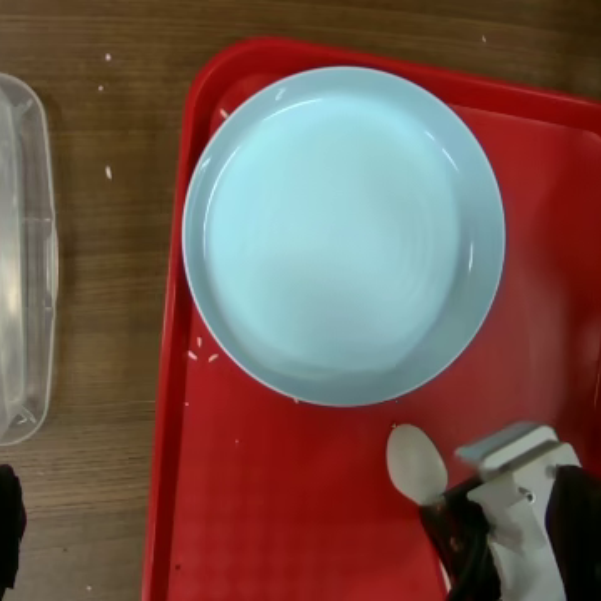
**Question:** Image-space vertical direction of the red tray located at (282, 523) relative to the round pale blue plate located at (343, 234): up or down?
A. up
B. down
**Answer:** B

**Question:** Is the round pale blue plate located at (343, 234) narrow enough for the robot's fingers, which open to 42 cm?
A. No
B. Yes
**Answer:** B

